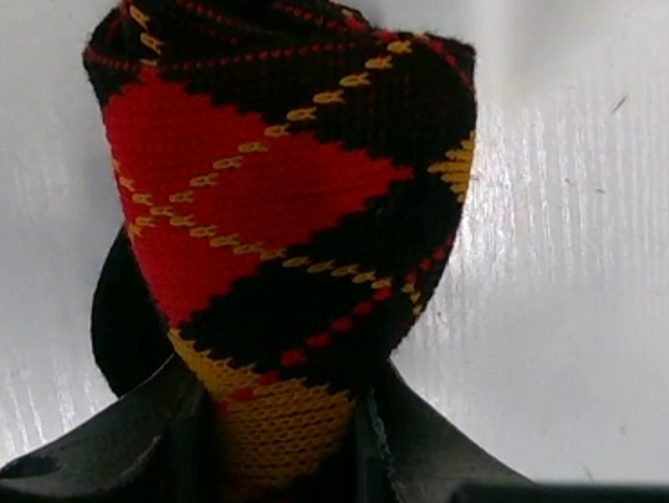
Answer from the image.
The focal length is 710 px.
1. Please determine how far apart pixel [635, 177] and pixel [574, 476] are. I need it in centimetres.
7.7 centimetres
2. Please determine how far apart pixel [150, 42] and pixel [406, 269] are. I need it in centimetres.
4.6 centimetres
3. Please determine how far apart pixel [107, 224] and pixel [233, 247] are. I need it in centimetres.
6.2 centimetres
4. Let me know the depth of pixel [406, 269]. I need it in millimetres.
102 millimetres
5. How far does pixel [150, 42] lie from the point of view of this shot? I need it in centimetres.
9.0 centimetres
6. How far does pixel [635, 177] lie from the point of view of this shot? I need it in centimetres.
16.3 centimetres
